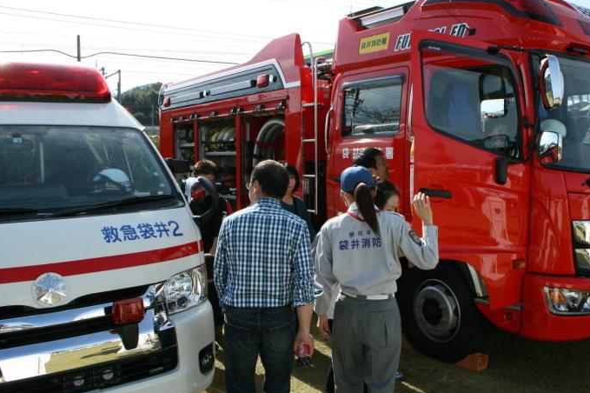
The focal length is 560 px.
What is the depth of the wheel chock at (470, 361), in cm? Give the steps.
Edges: (456, 363), (488, 363)
Physical size: about 26.6 cm
Size in the image = 488 - 456 = 32 px
Distance = focal length * physical size / size in the image = 560 * 26.6 / 32 = 465.5 cm
